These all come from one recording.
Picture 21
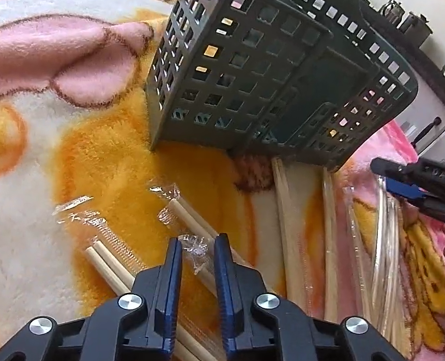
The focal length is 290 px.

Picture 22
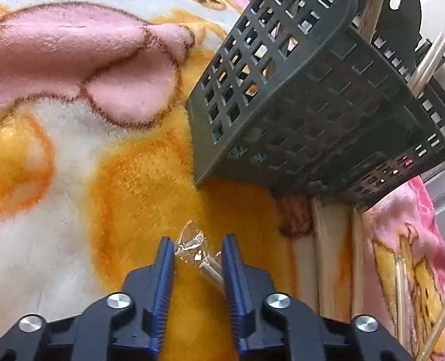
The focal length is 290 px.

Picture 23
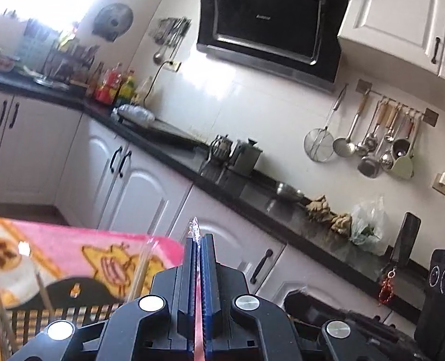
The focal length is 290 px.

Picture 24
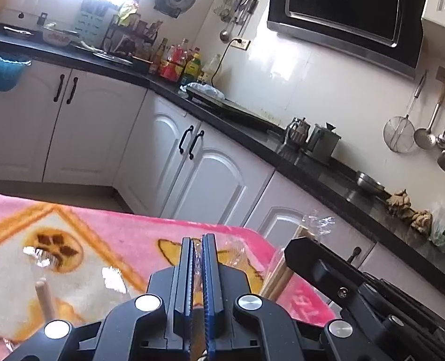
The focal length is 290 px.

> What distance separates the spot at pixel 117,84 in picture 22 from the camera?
~153 mm
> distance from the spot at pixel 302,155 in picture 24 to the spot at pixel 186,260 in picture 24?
~1126 mm
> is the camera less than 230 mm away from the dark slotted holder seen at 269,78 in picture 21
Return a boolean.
true
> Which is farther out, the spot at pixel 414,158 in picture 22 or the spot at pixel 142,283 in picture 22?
the spot at pixel 414,158 in picture 22
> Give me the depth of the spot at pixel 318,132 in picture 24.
~1219 mm
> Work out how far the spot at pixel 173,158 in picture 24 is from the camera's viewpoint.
~1229 mm
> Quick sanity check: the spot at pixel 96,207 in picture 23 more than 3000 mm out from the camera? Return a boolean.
false
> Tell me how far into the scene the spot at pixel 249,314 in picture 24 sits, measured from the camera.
~75 mm
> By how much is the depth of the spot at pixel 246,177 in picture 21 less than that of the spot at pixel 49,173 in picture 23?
1183 mm
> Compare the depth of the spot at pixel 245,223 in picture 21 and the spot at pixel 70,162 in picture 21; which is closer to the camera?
the spot at pixel 70,162 in picture 21
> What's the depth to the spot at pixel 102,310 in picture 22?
~72 mm
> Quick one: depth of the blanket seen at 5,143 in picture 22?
~98 mm
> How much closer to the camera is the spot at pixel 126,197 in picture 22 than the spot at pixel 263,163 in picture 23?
1357 mm
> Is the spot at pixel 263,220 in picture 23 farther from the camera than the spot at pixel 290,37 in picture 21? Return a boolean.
true
